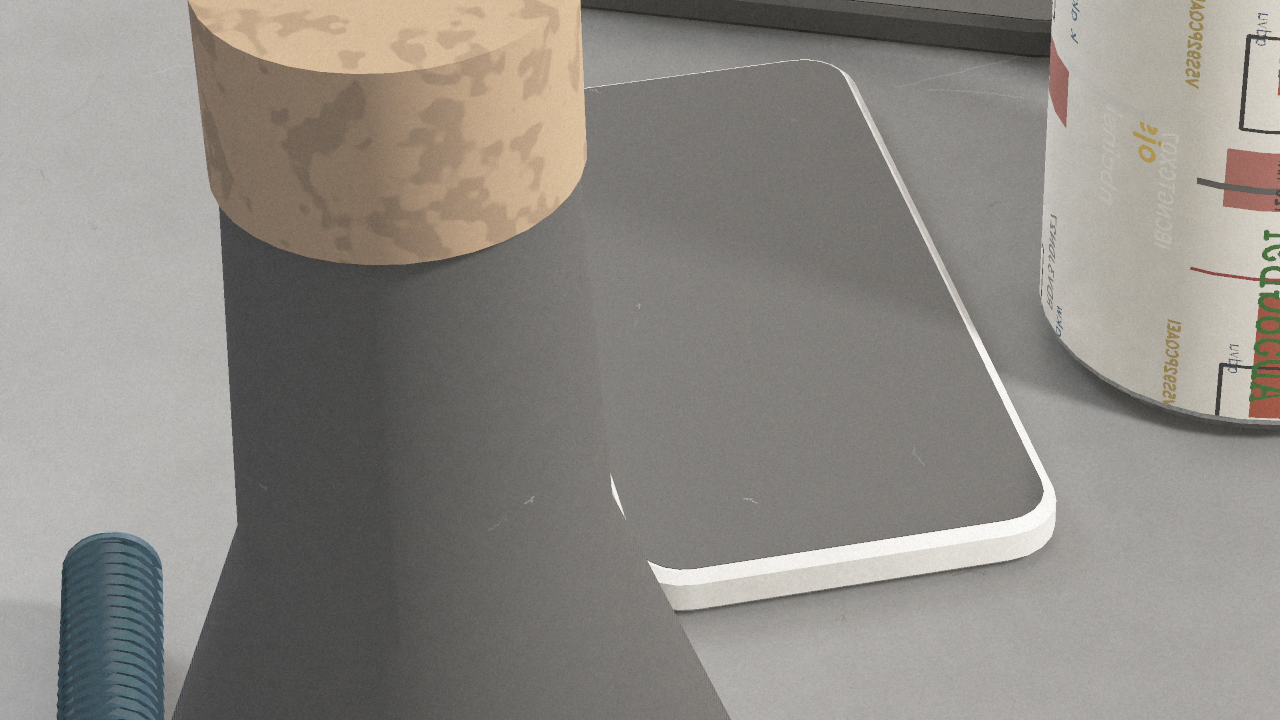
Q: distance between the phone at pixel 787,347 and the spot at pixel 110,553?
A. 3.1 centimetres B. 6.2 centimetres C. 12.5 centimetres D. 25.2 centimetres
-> C
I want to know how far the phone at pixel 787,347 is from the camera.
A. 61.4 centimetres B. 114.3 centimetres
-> A
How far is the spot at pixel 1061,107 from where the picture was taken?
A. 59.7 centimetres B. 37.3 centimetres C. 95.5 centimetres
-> A
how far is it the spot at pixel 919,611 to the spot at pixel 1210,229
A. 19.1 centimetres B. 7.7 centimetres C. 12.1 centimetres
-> B
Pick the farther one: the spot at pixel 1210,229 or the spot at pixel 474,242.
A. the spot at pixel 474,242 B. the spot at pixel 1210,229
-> B
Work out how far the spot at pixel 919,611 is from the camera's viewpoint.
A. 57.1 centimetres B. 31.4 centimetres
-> A
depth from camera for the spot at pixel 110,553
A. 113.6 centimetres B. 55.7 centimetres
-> B
